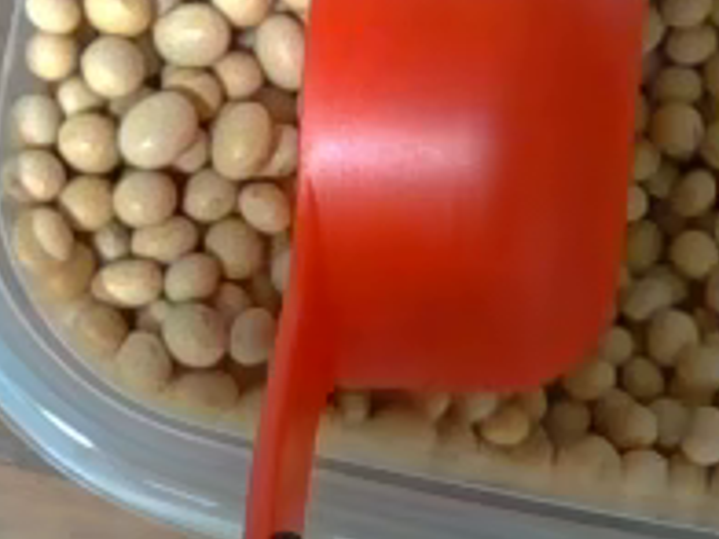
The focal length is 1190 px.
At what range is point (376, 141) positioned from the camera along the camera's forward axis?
0.110m

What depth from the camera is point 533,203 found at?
0.371ft

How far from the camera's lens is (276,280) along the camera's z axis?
13.2 centimetres

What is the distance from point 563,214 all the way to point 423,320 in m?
0.016

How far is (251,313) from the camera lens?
0.434 feet

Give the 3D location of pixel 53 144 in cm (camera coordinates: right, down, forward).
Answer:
(-3.3, -1.3, 12.7)

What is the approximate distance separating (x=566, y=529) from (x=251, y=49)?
0.206 feet

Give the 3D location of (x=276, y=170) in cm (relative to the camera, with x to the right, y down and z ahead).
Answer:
(-1.0, -1.1, 13.4)

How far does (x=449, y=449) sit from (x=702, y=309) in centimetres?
4.2

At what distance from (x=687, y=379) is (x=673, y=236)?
1.8 centimetres

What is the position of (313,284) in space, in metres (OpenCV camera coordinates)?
(-0.005, 0.001, 0.111)

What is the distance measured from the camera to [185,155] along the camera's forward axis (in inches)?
5.16

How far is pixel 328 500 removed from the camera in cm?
12.1

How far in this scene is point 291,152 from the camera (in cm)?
13.4

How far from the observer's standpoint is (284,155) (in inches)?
5.27

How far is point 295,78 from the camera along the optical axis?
13.3 centimetres
